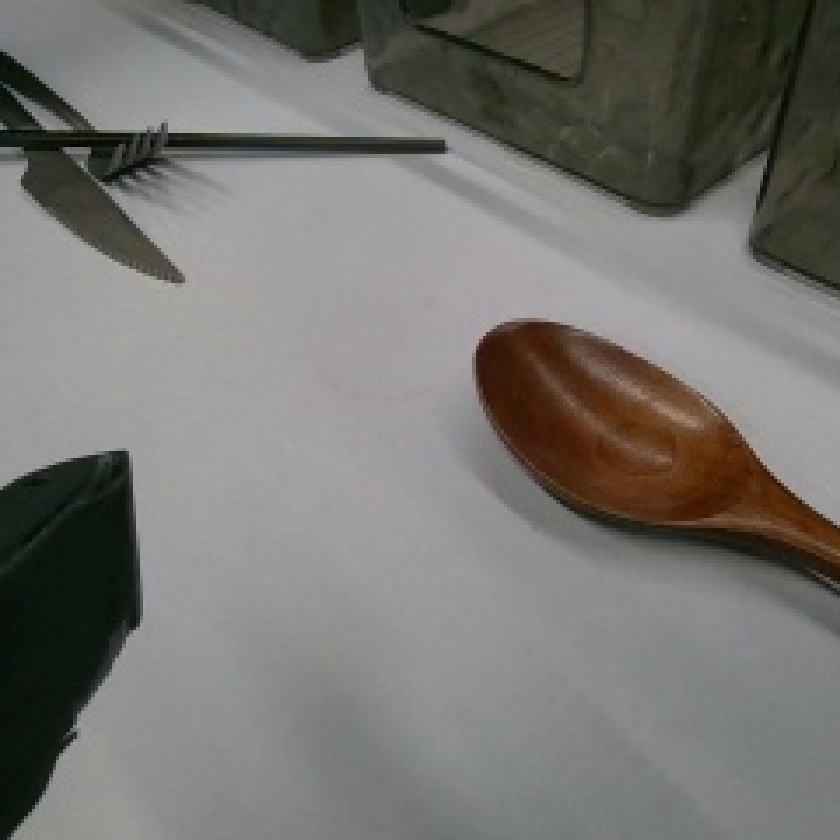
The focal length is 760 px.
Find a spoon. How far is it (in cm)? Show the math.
Position in the image: (621, 439)
Edges: (645, 522), (706, 400)
Span in the image = √((706 - 645)² + (522 - 400)²) = 136 px
True span ≈ 2.9 cm
Depth = focal length · true span / span in the image = 760 · 2.9 / 136 = 16.2 cm
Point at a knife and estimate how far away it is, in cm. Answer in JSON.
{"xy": [61, 183], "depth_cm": 27.5}
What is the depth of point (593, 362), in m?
0.166
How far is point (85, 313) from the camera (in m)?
0.226
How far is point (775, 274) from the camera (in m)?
0.207
